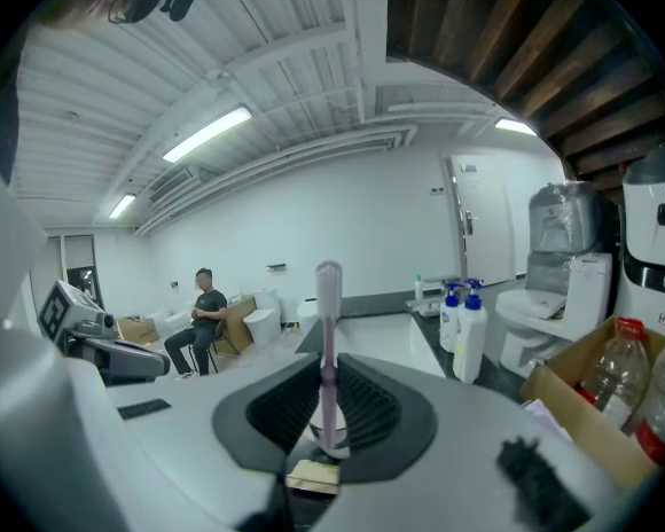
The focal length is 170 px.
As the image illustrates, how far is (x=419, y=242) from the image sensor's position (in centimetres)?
239.3

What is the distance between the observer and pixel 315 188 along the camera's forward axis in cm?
250.1

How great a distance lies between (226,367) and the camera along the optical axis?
1.713 metres

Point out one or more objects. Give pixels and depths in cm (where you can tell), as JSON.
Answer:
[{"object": "pink toothbrush", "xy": [327, 317]}, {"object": "white cup", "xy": [342, 444]}, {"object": "seated person", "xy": [200, 317], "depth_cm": 169.1}]

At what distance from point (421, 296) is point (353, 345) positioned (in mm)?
360

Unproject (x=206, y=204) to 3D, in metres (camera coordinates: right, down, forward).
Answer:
(-2.401, -1.183, 2.783)

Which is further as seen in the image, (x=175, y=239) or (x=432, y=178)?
(x=175, y=239)

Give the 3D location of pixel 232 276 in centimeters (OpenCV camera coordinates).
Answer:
(-178.5, 19.2, 281.7)

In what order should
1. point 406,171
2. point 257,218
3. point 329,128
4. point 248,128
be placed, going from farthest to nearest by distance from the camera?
point 257,218, point 406,171, point 329,128, point 248,128

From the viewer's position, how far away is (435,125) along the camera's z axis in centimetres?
211.3

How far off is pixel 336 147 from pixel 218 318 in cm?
266.8

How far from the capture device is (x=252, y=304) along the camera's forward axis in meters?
2.514

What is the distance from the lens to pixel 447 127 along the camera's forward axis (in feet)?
6.925

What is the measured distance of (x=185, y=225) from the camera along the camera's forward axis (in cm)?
291.7

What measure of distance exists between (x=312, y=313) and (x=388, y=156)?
2.550 metres

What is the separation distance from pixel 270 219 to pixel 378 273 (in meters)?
1.897

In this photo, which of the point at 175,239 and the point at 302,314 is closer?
the point at 302,314

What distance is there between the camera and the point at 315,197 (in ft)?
8.245
